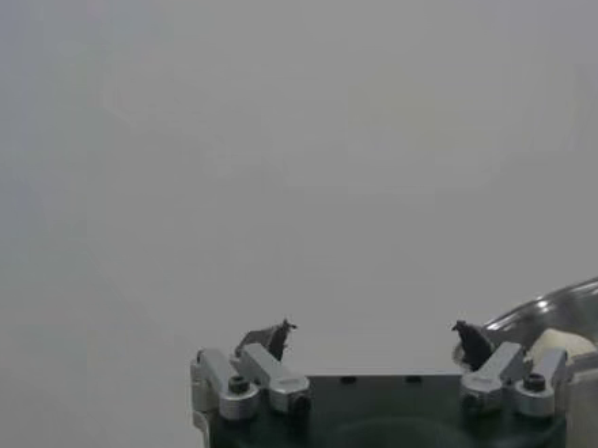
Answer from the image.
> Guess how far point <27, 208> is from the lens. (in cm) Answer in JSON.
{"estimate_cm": 69}
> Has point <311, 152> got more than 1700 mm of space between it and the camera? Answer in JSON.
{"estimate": false}
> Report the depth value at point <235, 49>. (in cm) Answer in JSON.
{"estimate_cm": 71}
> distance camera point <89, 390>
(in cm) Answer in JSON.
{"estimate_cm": 66}
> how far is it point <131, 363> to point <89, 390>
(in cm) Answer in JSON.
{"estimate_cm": 7}
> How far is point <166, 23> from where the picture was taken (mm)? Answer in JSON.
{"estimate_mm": 718}
